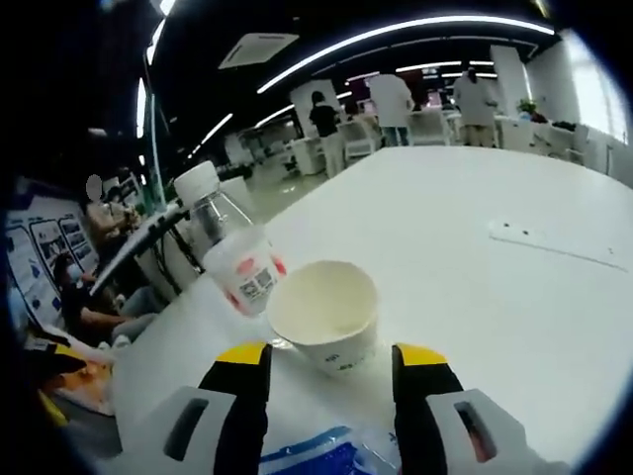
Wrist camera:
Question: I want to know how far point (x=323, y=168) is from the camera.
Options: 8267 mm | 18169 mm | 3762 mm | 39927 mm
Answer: 3762 mm

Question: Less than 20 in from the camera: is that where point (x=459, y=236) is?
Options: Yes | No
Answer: Yes

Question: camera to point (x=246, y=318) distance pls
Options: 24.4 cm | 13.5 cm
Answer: 24.4 cm

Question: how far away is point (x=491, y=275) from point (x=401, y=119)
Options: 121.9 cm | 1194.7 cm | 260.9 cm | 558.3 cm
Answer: 260.9 cm

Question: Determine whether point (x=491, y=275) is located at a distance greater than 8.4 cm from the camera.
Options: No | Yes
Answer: Yes

